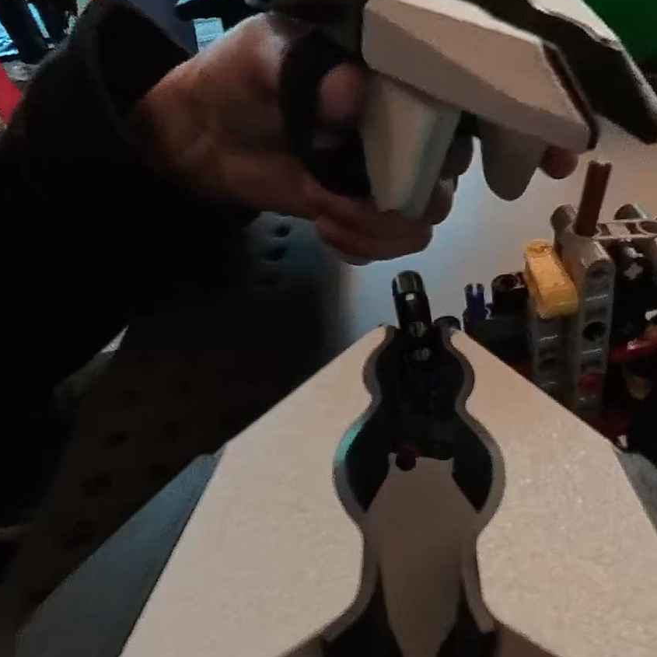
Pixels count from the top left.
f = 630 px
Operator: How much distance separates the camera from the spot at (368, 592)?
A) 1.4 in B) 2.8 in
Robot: B
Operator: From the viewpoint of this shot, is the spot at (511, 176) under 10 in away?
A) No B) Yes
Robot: B
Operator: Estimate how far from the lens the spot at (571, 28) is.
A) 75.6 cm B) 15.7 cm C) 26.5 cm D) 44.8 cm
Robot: B
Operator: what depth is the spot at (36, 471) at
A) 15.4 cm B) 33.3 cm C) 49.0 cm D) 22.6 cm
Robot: B
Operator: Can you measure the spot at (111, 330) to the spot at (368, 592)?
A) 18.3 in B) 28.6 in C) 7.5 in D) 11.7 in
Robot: D
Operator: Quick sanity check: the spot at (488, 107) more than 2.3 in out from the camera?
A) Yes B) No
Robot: A
